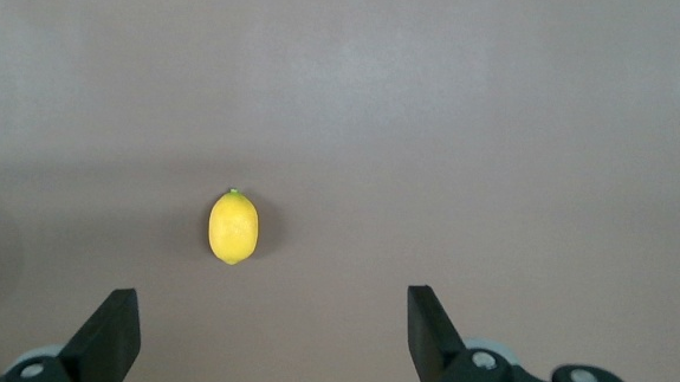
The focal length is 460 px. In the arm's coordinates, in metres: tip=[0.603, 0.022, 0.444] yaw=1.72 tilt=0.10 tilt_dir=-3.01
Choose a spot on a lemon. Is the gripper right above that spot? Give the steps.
Lemon: pixel (234, 222)
Where the gripper would land: (293, 165)
Error right in the picture ≈ -0.070 m
Error up in the picture ≈ -0.061 m
Picture right, in the arm's axes = (cos(yaw), sin(yaw)) = (cos(1.72), sin(1.72)) = (-0.149, 0.989)
Picture up, in the arm's axes = (-sin(yaw), cos(yaw)) = (-0.989, -0.149)
Move = error right * picture right + error up * picture up = -0.070 * (-0.149, 0.989) + (-0.061) * (-0.989, -0.149) = (0.071, -0.060) m
Target = tip + move = (0.603, 0.022) + (0.071, -0.060) = (0.674, -0.038) m
Length of the move = sqrt(0.071^2 + (-0.060)^2) = 0.093 m
Lined up (within 0.02 m)? 0.093 >= 0.02, so no
